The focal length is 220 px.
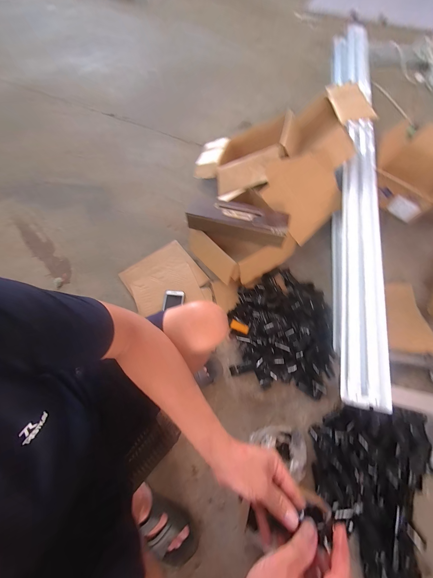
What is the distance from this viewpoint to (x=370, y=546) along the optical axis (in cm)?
56.0

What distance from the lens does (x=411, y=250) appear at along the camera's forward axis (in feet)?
3.480

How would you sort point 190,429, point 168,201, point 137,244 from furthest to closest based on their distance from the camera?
point 168,201 → point 137,244 → point 190,429

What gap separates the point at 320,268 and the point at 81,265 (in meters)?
1.017

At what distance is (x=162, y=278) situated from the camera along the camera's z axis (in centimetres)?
94.8

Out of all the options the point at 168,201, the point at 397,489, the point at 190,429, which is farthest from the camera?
the point at 168,201

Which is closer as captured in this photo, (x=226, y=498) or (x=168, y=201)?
(x=226, y=498)

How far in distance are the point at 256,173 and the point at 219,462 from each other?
98.0 centimetres

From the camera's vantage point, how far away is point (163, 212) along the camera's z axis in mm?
1147

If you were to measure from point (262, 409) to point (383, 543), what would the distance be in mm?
405

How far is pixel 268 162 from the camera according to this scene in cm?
90.6

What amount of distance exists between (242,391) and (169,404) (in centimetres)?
44.3

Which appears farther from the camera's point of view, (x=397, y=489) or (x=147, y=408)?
(x=397, y=489)

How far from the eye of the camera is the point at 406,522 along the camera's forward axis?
1.844ft

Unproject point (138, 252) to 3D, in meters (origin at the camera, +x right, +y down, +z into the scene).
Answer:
(-0.374, -0.177, 1.048)

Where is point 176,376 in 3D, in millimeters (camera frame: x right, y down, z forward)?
(-69, 151, 373)

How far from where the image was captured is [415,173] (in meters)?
1.157

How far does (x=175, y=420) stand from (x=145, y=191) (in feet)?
3.977

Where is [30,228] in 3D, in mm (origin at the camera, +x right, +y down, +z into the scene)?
(-706, -230, 826)

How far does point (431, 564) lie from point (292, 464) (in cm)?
42.0

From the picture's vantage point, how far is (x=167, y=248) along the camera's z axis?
3.302ft

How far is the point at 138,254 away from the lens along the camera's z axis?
104.9cm

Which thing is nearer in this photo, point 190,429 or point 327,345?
point 190,429
